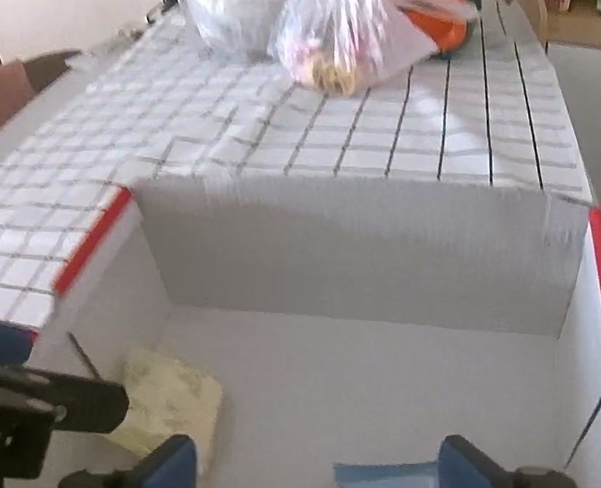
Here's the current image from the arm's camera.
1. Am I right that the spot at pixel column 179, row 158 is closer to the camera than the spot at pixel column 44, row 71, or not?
yes
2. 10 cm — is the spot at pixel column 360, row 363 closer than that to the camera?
no
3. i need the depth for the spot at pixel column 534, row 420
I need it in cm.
28.1 cm
